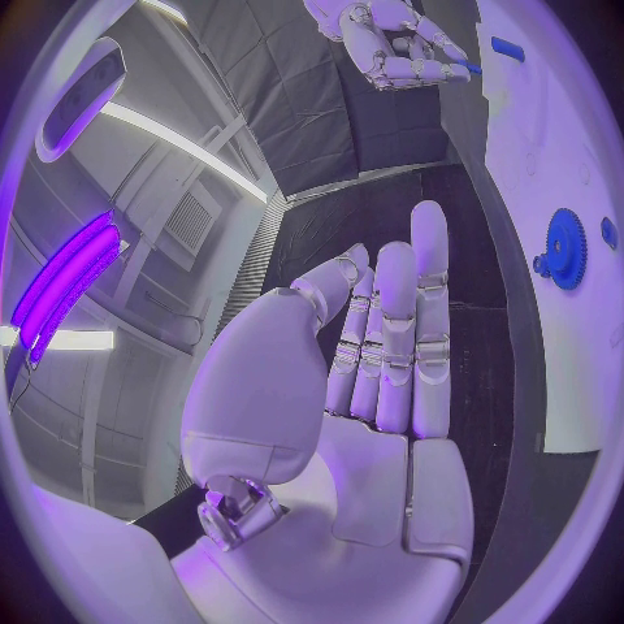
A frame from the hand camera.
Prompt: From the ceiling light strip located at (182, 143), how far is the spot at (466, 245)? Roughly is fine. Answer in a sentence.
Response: The spot at (466, 245) lies at a distance from the ceiling light strip located at (182, 143) of about 1.8 m.

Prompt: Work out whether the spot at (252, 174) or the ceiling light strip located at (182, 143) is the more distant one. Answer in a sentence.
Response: Of the spot at (252, 174) and the ceiling light strip located at (182, 143), the one farther from the camera is the spot at (252, 174).

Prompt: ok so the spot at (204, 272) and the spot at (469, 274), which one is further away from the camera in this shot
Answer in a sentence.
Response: Of the spot at (204, 272) and the spot at (469, 274), the more remote from the camera is the spot at (204, 272).

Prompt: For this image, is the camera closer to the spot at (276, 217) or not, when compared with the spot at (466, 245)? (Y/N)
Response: N.

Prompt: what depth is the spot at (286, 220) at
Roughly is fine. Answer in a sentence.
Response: Relative to the camera, the spot at (286, 220) sits at a depth of 1.3 m.

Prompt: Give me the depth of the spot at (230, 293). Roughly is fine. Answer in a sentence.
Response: Along the camera's viewing axis, the spot at (230, 293) is 1.3 m out.

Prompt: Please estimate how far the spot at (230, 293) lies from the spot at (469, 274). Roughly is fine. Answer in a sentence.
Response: The 3D distance between the spot at (230, 293) and the spot at (469, 274) comes to 1.5 m.

